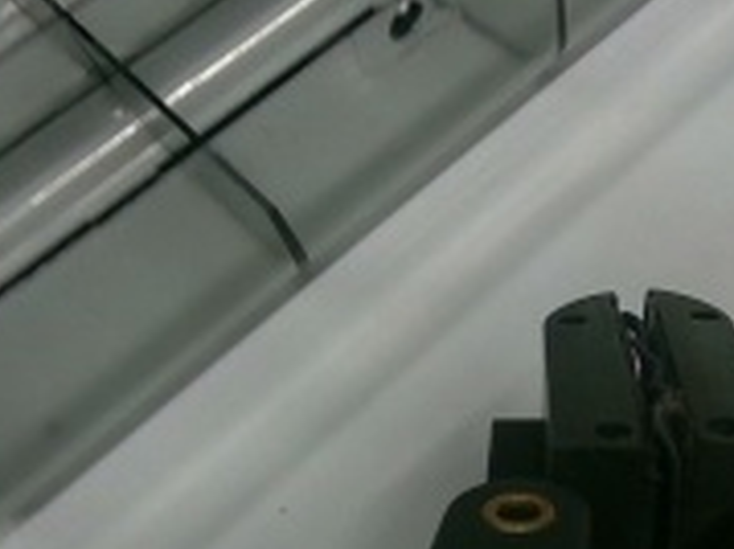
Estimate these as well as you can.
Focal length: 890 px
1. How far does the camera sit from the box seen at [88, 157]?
~17.9 cm
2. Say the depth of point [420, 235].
~16.0 cm
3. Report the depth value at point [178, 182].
~12.0 cm
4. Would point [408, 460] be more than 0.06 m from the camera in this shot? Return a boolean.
True
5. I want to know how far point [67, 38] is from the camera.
~18.2 cm
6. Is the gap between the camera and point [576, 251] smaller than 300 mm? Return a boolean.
True
